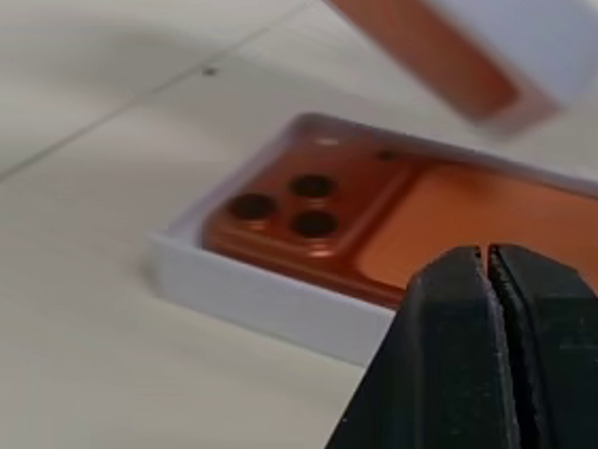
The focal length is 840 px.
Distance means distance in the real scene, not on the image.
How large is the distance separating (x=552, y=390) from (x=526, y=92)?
7.07 inches

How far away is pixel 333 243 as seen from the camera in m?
0.227

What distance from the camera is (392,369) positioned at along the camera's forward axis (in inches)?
2.82

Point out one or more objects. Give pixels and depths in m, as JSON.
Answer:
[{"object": "shallow white box", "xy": [258, 292], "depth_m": 0.232}]

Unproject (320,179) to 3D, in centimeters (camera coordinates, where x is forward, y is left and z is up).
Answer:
(25.5, -0.7, 1.4)

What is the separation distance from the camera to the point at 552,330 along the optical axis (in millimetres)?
71

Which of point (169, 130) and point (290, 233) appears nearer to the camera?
point (290, 233)

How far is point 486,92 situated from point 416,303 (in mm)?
186

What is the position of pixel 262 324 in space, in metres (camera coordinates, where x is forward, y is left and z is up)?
(0.237, 0.009, -0.028)

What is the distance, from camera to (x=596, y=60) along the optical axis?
22.6 cm

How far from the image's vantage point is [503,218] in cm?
24.0

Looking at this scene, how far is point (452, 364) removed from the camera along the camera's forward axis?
2.68 inches

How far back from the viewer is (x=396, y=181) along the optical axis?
0.253m

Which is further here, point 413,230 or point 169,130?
point 169,130

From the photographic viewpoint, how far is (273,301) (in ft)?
0.756

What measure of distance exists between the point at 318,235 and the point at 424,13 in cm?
6.7

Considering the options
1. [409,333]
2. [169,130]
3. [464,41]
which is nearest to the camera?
[409,333]
